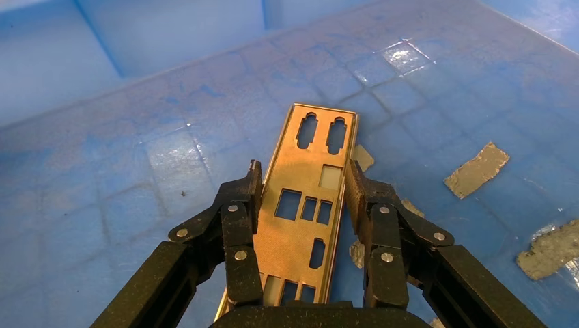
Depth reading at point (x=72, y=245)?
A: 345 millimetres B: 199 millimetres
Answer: B
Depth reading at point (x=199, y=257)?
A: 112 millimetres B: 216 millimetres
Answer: A
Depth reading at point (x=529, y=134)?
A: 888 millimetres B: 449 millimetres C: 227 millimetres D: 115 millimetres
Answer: C
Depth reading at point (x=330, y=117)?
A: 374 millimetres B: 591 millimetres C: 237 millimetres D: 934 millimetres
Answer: C
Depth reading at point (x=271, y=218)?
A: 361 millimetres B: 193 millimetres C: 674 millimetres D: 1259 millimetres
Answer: B
